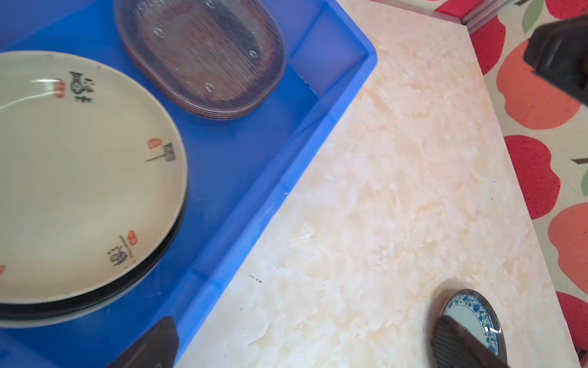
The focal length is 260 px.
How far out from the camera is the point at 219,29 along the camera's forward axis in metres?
0.273

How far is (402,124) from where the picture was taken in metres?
0.411

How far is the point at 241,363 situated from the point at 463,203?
16.06 inches

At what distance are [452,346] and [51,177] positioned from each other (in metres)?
0.262

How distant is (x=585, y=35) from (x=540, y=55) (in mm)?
13

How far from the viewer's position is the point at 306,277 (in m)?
0.288

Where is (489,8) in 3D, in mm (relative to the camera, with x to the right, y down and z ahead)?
(452, -379, 575)

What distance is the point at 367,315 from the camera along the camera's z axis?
0.310 meters

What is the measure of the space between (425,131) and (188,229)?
0.390 metres

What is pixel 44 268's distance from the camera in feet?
0.618

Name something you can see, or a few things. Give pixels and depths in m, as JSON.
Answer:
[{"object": "blue plastic bin", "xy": [261, 208], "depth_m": 0.182}, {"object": "cream plate", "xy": [50, 174], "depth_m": 0.201}, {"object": "blue-white patterned plate", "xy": [473, 312], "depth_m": 0.383}]

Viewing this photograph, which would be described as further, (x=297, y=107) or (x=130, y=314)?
(x=297, y=107)

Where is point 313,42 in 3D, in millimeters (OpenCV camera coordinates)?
(22, -148, 290)

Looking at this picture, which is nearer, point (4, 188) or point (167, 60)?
point (4, 188)

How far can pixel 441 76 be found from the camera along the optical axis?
0.491 meters

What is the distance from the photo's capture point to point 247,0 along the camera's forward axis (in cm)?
28.2

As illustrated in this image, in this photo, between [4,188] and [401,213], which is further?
[401,213]

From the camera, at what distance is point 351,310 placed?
0.993 feet
